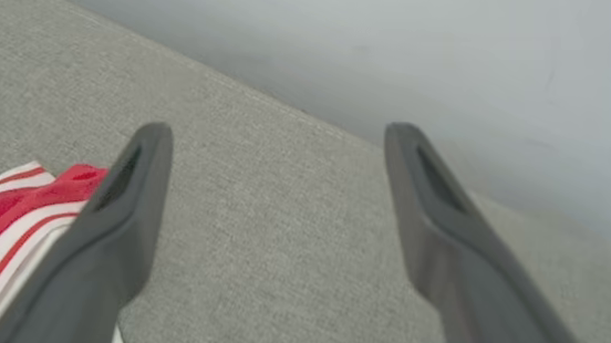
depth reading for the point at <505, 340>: 7.3 cm
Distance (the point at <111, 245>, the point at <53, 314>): 1.4 cm
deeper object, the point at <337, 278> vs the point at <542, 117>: the point at <542, 117>
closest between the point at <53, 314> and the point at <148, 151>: the point at <53, 314>
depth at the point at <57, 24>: 34.5 cm
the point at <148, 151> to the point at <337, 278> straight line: 20.3 cm
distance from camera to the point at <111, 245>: 8.0 cm
